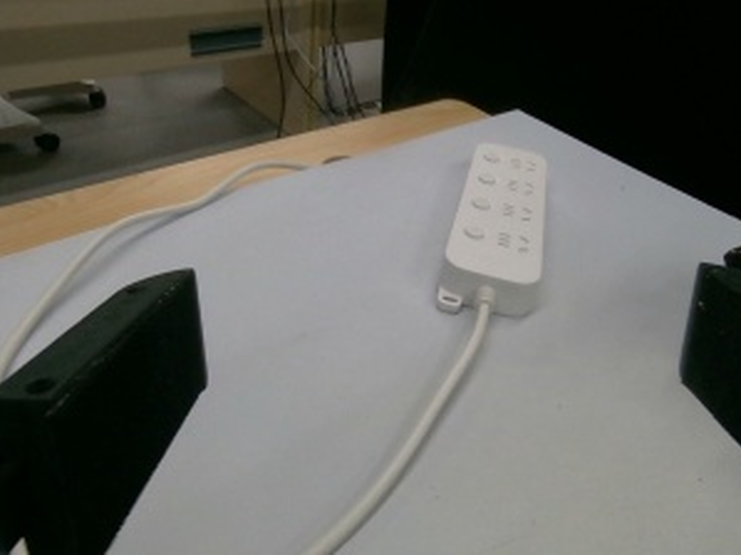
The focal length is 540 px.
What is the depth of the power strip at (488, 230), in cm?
39.1
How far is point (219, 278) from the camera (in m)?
0.372
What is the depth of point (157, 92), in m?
2.034
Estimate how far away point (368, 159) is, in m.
0.525
